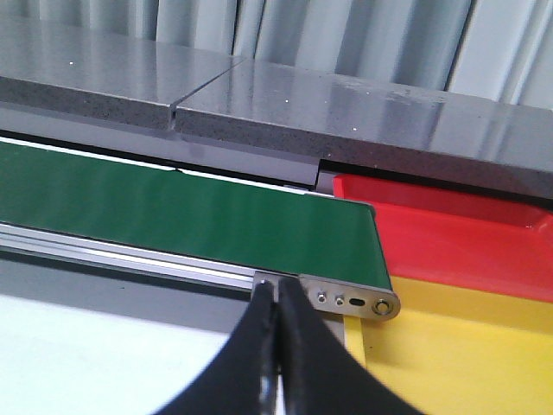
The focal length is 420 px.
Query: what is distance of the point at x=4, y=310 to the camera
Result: ~0.355 m.
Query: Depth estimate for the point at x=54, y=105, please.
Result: ~0.649 m.
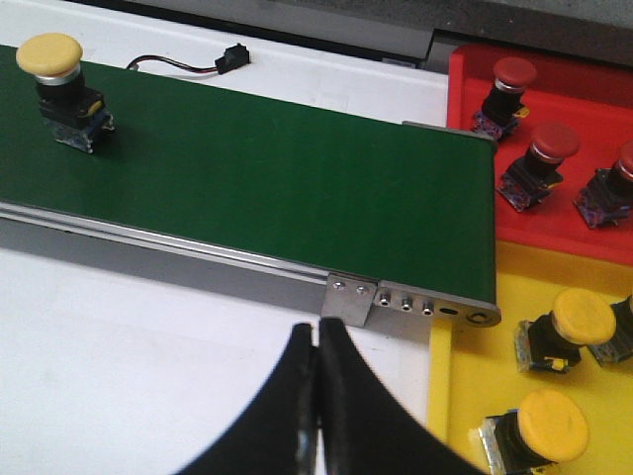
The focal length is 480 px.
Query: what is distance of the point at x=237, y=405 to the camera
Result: ~0.334 m.
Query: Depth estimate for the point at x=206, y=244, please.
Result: ~0.323 m.
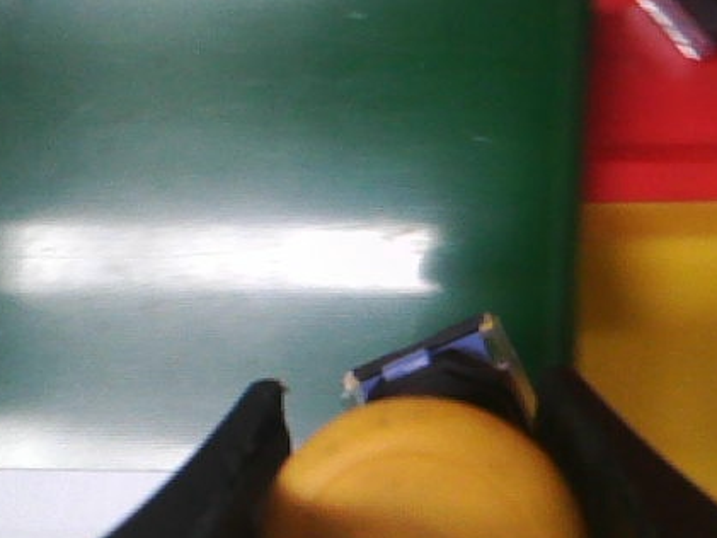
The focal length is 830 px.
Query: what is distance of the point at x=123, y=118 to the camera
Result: ~0.260 m.
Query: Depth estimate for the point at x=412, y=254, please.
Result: ~0.245 m.
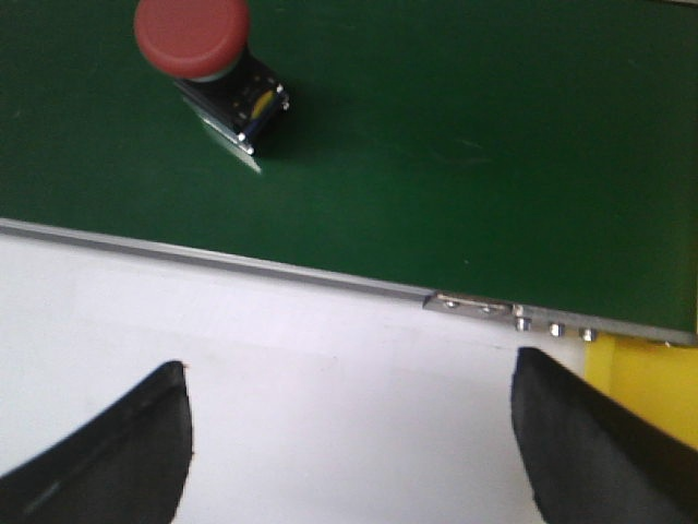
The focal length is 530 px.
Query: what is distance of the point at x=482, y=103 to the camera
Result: ~0.244 m.
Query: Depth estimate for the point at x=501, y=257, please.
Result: ~0.232 m.
